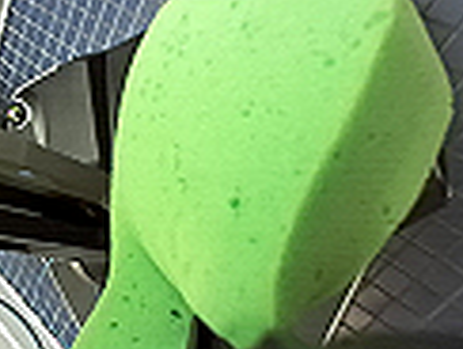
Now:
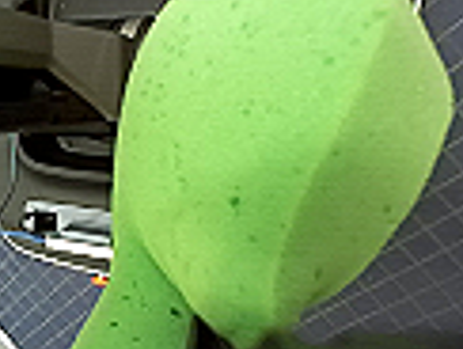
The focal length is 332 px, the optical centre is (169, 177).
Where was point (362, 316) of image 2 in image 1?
out of view
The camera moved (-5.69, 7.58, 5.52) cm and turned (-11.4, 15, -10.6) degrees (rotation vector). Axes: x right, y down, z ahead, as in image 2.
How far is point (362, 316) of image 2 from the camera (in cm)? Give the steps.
Same point in image 1: out of view, so can't triangulate
Estimated depth ≈ 69.2 cm
